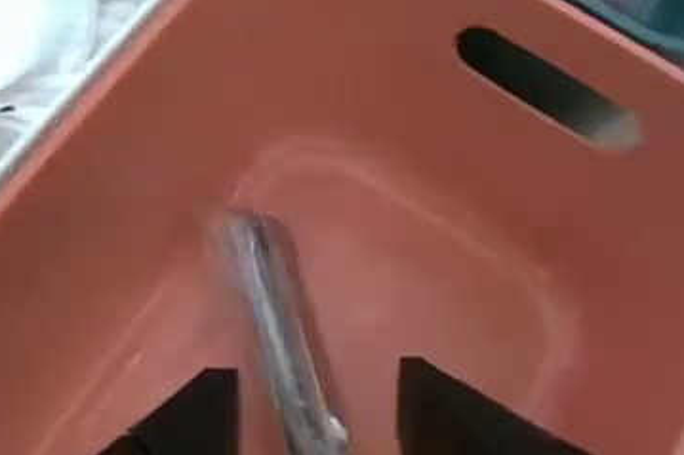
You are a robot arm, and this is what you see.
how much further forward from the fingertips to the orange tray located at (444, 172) Approx. 0.086 m
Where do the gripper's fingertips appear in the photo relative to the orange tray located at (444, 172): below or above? Below
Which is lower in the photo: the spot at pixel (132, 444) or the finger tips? The spot at pixel (132, 444)
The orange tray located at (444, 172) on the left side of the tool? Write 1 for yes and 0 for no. 0
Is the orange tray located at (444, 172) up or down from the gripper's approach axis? Up
